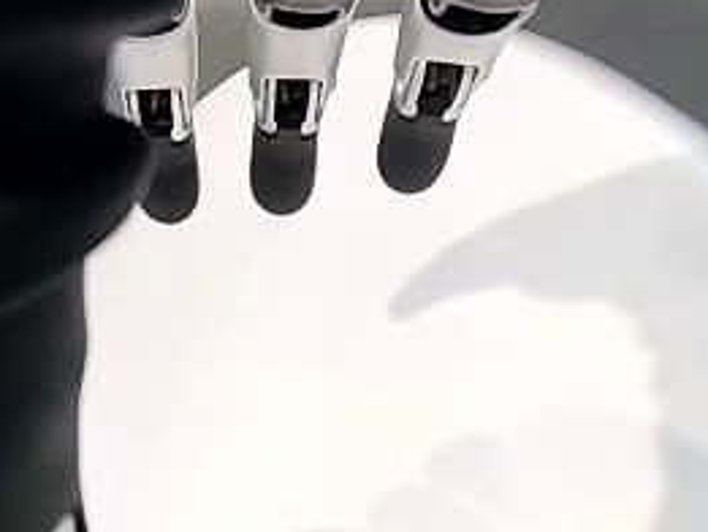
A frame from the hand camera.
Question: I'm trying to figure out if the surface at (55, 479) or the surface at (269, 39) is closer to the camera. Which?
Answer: The surface at (55, 479)

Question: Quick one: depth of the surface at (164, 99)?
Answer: Around 14.3cm

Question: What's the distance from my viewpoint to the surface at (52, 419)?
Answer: Around 6.0cm

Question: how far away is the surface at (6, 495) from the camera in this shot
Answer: Around 5.9cm

